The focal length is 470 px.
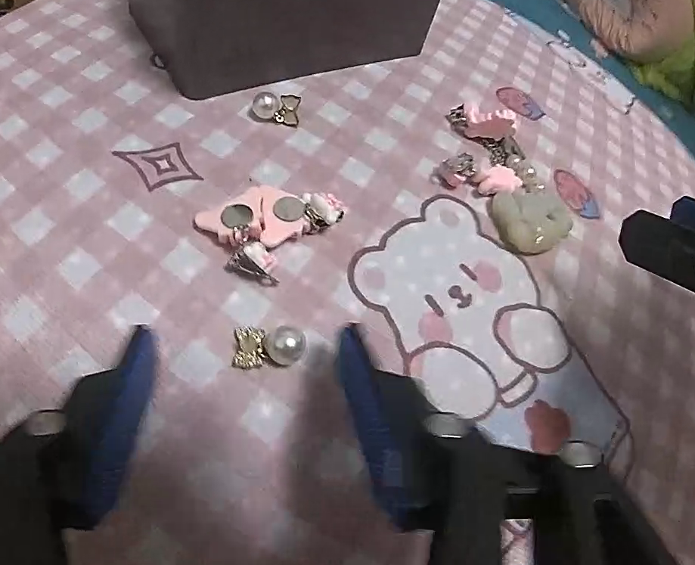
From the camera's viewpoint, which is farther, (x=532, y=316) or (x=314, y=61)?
(x=314, y=61)

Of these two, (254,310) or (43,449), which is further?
(254,310)

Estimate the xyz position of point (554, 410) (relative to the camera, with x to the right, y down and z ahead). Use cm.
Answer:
(7.5, 4.6, 15.1)

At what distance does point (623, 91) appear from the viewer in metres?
0.313

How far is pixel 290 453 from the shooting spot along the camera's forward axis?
0.398ft

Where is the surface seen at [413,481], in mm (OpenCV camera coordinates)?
(12, 34, 75)

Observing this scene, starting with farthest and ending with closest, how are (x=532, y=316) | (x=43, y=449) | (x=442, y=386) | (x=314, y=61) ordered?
(x=314, y=61)
(x=532, y=316)
(x=442, y=386)
(x=43, y=449)

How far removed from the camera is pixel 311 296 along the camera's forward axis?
0.482 feet

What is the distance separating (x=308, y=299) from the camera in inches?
5.74

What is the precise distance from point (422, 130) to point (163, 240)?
126 millimetres

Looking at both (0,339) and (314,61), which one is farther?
(314,61)

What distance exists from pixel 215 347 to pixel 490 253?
0.109 meters

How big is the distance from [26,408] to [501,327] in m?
0.154

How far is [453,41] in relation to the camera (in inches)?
10.35

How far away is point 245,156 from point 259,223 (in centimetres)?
3.5

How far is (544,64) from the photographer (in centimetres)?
28.6

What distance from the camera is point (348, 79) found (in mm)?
210

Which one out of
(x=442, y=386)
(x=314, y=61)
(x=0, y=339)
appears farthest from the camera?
(x=314, y=61)

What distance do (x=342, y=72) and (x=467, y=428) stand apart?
183mm

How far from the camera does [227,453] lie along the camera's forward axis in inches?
4.58

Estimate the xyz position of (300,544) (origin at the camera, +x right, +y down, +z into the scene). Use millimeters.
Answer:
(-9, 70, 110)

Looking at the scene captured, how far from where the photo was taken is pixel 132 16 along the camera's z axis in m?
0.197

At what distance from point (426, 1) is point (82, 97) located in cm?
17.3
